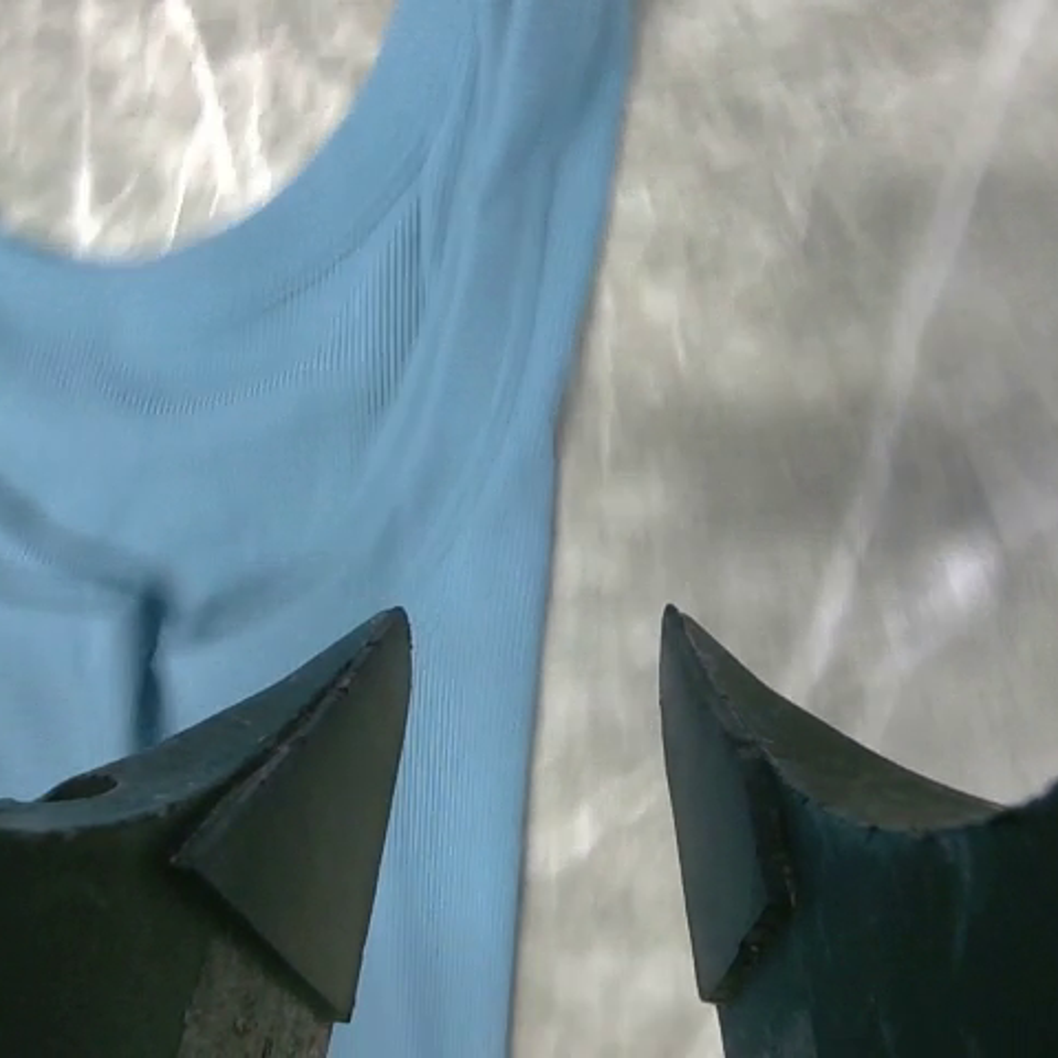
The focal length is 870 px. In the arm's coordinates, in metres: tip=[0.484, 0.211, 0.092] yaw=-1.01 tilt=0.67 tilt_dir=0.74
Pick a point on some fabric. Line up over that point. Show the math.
Fabric: at (135, 483)
Going straight down, the gripper lands at: (582, 540)
Error right in the image ≈ -0.117 m
Error up in the image ≈ 0.012 m
Image right, in the arm's axes = (cos(yaw), sin(yaw)) = (cos(-1.01), sin(-1.01)) = (0.532, -0.847)
Image up, in the arm's axes = (-sin(yaw), cos(yaw)) = (0.847, 0.532)
Move = error right × image right + error up × image up = -0.117 × (0.532, -0.847) + 0.012 × (0.847, 0.532) = (-0.052, 0.105) m
New position = tip + move = (0.484, 0.211) + (-0.052, 0.105) = (0.432, 0.316) m
Distance to move = √((-0.052)² + 0.105²) = 0.117 m
Already lined up (within 0.02 m)? 0.117 ≥ 0.02, so no
